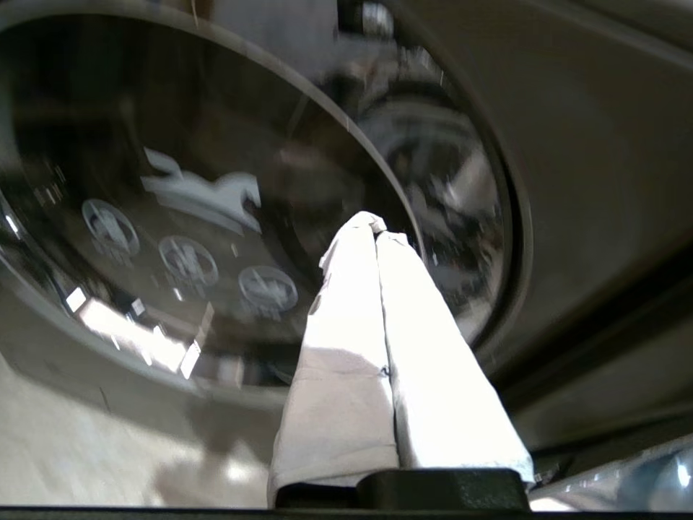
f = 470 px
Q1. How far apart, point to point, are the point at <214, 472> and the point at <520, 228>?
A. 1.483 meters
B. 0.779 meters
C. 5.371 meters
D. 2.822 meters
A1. B. 0.779 meters

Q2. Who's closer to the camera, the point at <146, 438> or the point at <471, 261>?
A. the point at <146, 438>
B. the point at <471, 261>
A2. B. the point at <471, 261>

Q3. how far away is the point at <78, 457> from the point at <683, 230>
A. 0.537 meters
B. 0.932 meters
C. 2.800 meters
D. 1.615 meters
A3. B. 0.932 meters

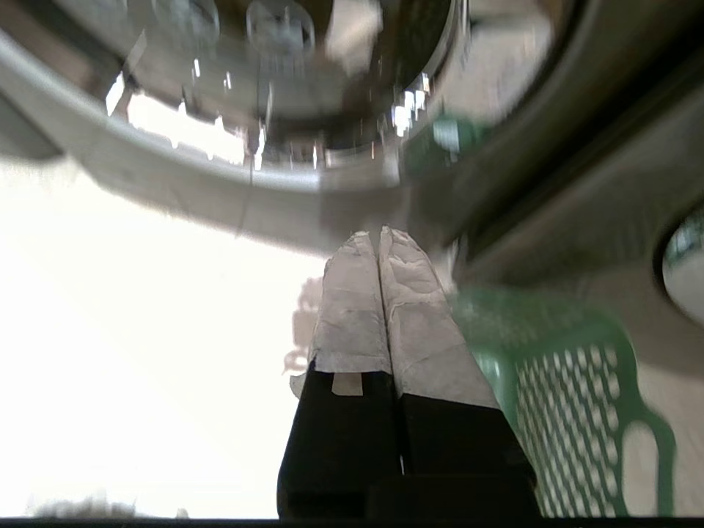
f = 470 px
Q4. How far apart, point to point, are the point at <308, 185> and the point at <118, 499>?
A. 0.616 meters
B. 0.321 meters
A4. A. 0.616 meters

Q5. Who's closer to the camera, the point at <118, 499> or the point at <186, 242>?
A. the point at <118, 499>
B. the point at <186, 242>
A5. A. the point at <118, 499>

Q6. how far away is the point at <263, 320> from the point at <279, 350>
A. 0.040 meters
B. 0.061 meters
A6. B. 0.061 meters

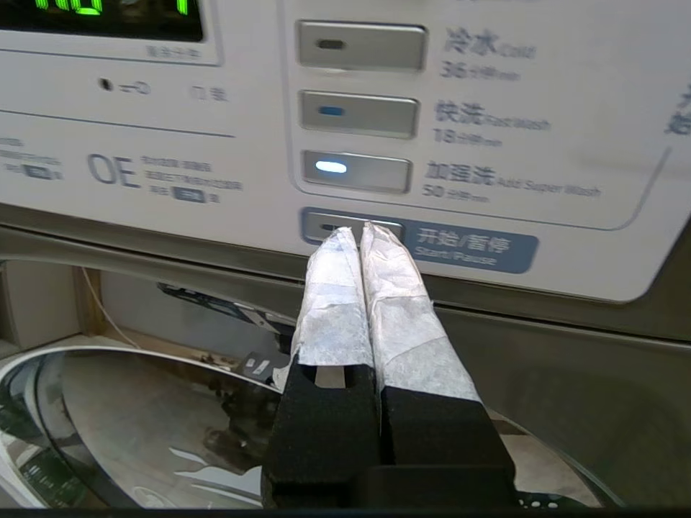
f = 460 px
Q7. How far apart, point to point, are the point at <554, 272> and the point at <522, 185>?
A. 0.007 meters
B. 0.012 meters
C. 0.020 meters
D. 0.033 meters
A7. D. 0.033 meters

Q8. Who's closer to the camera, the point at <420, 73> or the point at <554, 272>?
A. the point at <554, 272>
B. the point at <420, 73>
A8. B. the point at <420, 73>

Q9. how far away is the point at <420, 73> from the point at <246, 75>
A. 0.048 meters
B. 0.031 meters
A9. A. 0.048 meters

